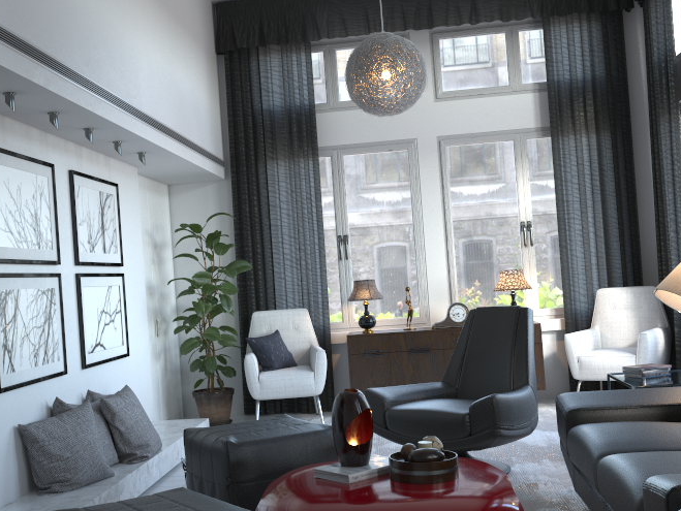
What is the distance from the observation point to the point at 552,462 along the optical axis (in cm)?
476

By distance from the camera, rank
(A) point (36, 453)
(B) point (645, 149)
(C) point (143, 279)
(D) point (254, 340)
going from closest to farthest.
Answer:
1. (A) point (36, 453)
2. (C) point (143, 279)
3. (D) point (254, 340)
4. (B) point (645, 149)

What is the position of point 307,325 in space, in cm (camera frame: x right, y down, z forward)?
(-26, 54, 702)

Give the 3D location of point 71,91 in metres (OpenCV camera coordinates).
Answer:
(-1.18, -0.72, 3.98)

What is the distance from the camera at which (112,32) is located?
4.62 meters

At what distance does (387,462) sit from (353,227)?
158 inches

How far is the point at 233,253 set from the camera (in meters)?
7.34

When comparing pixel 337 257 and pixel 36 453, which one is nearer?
pixel 36 453

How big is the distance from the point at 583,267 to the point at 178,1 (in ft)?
11.6

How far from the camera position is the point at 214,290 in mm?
6495

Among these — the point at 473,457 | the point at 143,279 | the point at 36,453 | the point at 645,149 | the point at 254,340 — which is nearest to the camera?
the point at 36,453

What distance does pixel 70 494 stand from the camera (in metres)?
3.99

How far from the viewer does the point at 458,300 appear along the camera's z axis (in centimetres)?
719

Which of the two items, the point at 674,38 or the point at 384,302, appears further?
the point at 384,302

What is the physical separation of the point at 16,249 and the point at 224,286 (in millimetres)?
2566

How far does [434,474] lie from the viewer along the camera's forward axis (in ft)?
10.3

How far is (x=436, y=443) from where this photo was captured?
330cm

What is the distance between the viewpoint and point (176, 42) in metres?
5.99

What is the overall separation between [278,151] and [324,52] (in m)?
0.89

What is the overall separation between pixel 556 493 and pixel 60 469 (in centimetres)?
223

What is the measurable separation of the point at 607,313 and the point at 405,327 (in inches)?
59.0

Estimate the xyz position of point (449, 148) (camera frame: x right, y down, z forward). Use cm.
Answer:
(85, -84, 724)

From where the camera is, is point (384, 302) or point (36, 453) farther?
point (384, 302)
